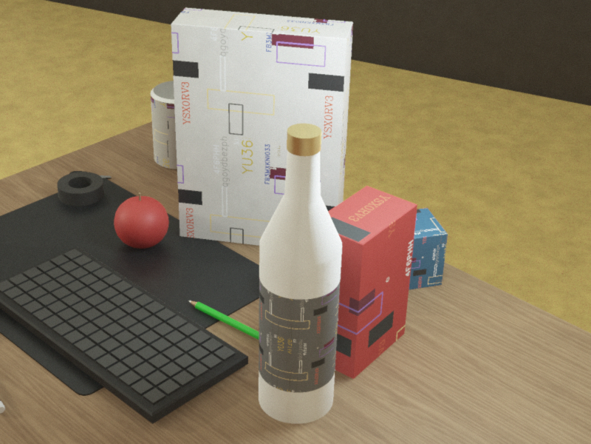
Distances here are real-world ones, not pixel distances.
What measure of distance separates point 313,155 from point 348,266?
0.163m

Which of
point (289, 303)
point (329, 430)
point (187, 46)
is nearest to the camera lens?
point (289, 303)

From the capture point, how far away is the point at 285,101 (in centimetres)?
114.9

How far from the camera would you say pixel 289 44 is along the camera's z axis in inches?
43.81

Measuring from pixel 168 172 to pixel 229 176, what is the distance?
23.1 cm

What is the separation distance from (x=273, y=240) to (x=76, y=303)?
325 millimetres

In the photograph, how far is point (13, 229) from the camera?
1.276 metres

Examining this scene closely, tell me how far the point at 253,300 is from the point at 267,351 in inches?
8.15

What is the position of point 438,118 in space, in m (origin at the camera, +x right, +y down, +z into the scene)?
(0.527, -0.380, 3.679)

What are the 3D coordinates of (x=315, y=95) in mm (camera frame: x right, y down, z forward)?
(23, -144, 1138)

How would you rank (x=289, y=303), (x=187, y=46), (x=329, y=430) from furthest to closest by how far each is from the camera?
(x=187, y=46)
(x=329, y=430)
(x=289, y=303)

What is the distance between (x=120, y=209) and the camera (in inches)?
48.20

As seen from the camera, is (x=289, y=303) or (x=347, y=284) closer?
(x=289, y=303)

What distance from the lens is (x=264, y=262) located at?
35.82 inches

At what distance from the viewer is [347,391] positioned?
1028 mm

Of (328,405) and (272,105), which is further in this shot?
(272,105)

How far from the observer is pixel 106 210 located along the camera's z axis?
1323mm

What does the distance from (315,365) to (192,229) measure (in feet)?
1.207

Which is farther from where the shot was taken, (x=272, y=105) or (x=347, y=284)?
(x=272, y=105)

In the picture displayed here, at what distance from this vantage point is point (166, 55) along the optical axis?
13.582 ft

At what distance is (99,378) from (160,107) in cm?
48.0

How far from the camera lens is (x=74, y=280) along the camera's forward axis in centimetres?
115.5

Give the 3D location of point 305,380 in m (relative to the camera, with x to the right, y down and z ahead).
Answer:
(0.010, 0.152, 0.957)
